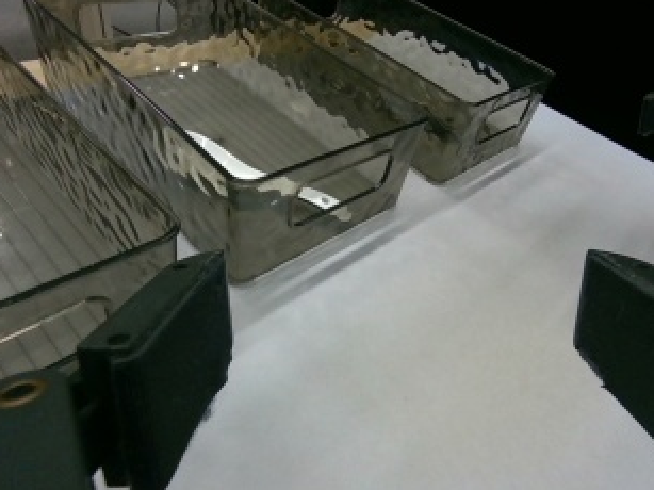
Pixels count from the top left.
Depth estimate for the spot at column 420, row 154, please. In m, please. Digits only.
0.381

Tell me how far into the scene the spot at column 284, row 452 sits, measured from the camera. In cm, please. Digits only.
20.9

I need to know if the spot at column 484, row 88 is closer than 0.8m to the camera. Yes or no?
Yes

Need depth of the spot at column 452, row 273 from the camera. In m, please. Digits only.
0.310

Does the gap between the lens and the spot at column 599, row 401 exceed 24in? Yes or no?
No

